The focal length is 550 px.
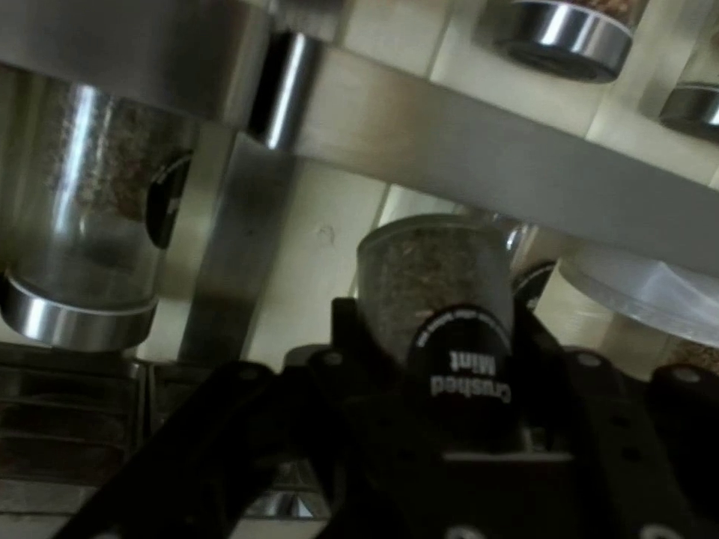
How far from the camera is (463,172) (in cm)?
13.5

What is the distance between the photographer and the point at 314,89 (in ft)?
0.38

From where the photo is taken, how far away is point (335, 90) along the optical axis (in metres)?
0.12

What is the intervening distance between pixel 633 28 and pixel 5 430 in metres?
0.23

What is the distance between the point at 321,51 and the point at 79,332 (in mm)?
102

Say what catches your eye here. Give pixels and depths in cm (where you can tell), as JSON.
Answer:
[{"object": "label", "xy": [463, 351], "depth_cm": 13.5}, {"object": "upright bracket", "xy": [237, 239], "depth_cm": 20.5}, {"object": "clear container", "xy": [663, 299]}, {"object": "rail", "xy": [477, 150], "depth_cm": 13.5}, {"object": "black-labelled jar", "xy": [532, 283], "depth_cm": 20.4}, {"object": "mint jar", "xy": [433, 285], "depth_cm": 14.4}]

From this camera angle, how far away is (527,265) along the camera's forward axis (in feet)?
0.67

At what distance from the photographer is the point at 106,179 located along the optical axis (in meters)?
0.14

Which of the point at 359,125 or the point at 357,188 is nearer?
the point at 359,125

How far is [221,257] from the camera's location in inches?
8.09

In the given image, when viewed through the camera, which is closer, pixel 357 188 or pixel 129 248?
pixel 129 248

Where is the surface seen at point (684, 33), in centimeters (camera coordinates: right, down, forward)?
(13.9, -10.2, 24.7)

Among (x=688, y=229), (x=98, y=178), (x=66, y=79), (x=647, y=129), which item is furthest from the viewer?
(x=647, y=129)

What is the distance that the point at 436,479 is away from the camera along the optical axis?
0.263 feet

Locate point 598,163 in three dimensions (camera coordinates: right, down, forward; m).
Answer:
(0.062, -0.028, 0.148)

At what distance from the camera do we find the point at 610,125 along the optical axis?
0.25 metres

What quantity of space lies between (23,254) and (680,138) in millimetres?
275
